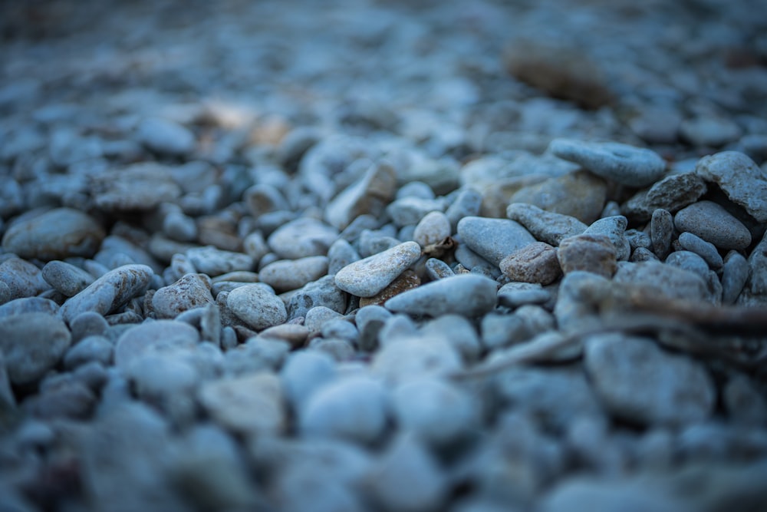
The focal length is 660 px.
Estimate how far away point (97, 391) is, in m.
0.306
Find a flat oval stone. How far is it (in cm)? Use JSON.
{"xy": [613, 160], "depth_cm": 40.8}
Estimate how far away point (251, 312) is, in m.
0.379
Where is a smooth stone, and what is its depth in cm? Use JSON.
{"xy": [648, 381], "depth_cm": 27.4}
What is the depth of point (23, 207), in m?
0.498
